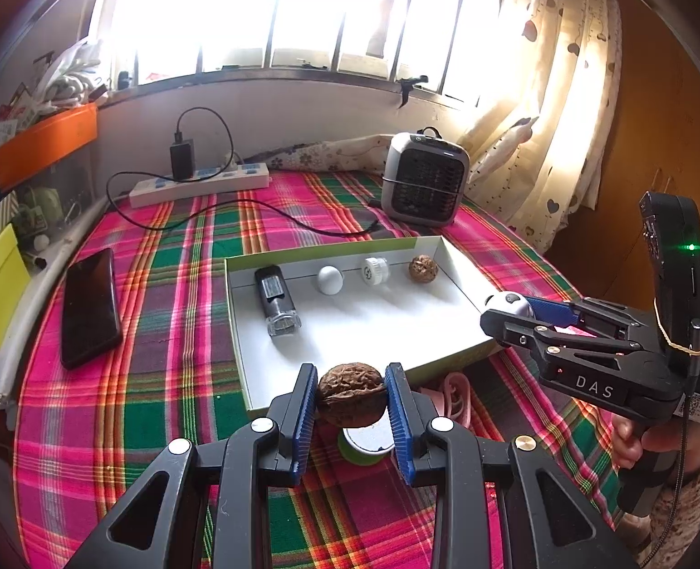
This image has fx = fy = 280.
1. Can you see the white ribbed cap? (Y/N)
Y
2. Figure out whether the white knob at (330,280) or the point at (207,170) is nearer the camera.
the white knob at (330,280)
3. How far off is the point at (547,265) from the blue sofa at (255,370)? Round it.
not found
